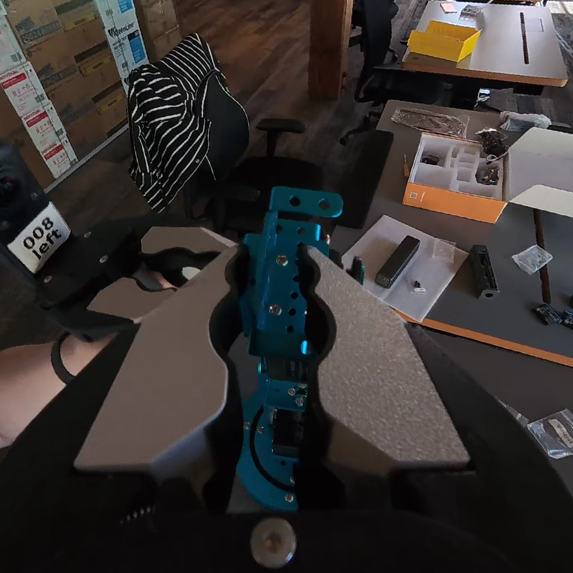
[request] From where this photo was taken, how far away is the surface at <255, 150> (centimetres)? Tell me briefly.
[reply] 280.1 cm from the camera.
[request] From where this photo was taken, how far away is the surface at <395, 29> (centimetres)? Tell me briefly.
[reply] 455.6 cm from the camera.
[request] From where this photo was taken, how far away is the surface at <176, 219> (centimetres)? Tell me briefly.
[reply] 24.4 cm from the camera.
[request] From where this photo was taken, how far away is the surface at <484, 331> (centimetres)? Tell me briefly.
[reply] 91.8 cm from the camera.
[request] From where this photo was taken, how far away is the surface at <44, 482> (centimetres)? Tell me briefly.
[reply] 6.1 cm from the camera.
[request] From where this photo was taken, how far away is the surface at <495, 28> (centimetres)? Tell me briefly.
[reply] 221.0 cm from the camera.
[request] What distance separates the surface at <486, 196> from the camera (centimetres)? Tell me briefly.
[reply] Approximately 118.1 cm.
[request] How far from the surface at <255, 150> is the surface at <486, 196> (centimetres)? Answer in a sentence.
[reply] It comes to 198.1 cm.
